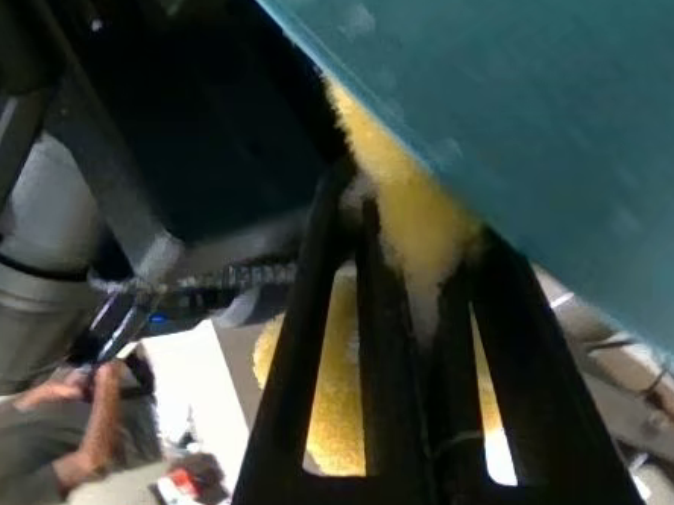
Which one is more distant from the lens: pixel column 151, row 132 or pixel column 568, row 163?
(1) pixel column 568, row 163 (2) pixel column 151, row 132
2

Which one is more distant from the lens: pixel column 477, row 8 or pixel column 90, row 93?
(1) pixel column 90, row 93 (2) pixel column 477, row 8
1

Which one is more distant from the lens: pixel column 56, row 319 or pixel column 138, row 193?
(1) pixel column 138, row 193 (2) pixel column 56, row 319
2

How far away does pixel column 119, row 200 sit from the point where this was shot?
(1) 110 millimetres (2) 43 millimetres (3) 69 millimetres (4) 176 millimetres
4

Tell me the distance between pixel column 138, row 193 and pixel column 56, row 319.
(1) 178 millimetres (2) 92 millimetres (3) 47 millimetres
2

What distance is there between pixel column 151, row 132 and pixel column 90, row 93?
13 millimetres.

